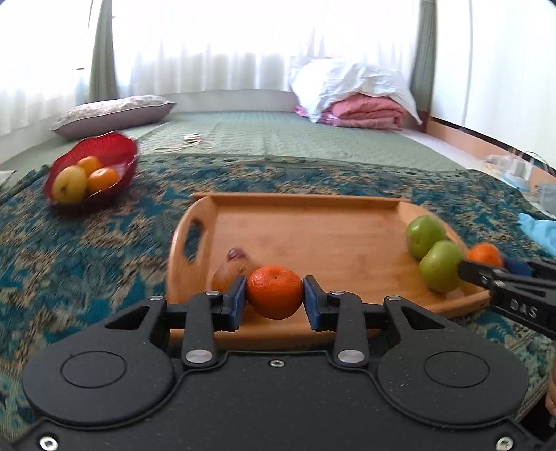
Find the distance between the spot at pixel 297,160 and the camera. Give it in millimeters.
About 628 millimeters.
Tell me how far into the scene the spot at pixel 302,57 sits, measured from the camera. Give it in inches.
Roughly 56.4 inches from the viewpoint.
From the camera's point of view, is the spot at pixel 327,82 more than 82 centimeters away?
yes
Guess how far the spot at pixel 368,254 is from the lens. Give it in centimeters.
31.5 centimeters.
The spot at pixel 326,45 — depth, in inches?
Looks like 56.1 inches.
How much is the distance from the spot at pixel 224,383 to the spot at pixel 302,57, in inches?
69.2 inches
